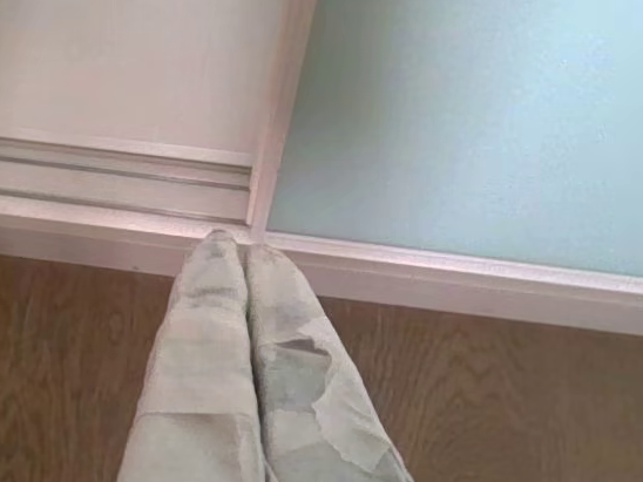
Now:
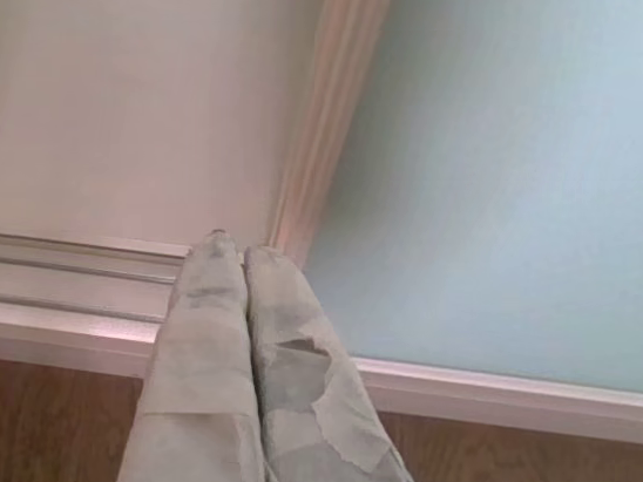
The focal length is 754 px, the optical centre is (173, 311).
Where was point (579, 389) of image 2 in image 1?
[545, 274]
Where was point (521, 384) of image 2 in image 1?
[492, 268]
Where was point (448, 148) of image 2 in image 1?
[414, 1]
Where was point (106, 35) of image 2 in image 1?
out of view
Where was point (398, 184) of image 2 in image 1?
[371, 42]
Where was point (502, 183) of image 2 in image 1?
[463, 38]
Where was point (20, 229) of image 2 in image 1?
[29, 133]
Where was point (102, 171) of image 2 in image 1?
[105, 82]
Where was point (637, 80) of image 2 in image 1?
out of view
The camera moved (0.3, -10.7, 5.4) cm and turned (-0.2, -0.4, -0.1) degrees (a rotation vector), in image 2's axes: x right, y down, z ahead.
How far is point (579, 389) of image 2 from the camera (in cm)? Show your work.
Same point in image 1: (545, 274)
Lens distortion: small
Corrected for the turn = (545, 274) rotated by (0.2, 0.4, 0.1) degrees = (552, 272)
Shift in y = 272 - 389 = -117 px
Pixels from centre = 272 - 311 = -39 px
Depth = (focal length * move down - pixels from centre * move ahead) / shift = (754 * (-10.7) - (-39) * 5.4) / (-117) = (-8067.8 - (-210.6)) / (-117) = -7857.2 / (-117) = 67.2 cm
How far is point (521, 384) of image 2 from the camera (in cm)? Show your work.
Same point in image 1: (492, 268)
Lens distortion: small
Corrected for the turn = (492, 268) rotated by (0.2, 0.4, 0.1) degrees = (498, 266)
Shift in y = 266 - 384 = -118 px
Pixels from centre = 266 - 311 = -45 px
Depth = (focal length * move down - pixels from centre * move ahead) / shift = (754 * (-10.7) - (-45) * 5.4) / (-118) = (-8067.8 - (-243)) / (-118) = -7824.8 / (-118) = 66.3 cm
